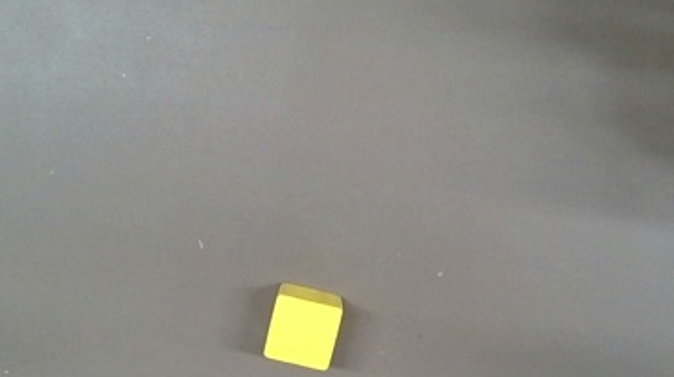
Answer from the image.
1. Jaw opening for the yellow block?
4.9 centimeters
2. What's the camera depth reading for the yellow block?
53.3 centimeters
